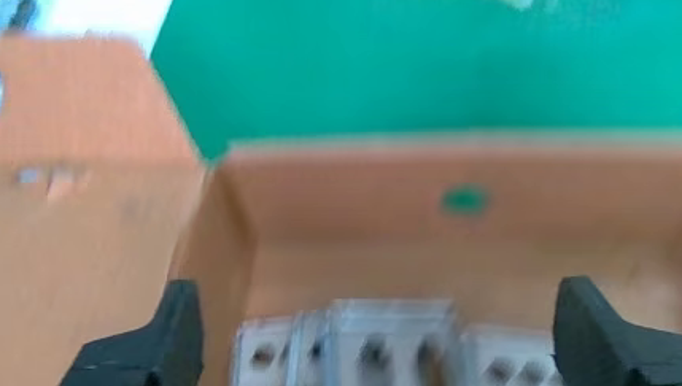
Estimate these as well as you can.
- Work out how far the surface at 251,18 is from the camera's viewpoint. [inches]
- 16.1 in
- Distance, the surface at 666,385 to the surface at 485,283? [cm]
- 15.6 cm
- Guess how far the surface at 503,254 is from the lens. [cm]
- 27.7 cm
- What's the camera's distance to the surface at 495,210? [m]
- 0.268 m
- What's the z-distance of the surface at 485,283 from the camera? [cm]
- 27.0 cm
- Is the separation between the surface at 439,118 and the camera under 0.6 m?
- Yes
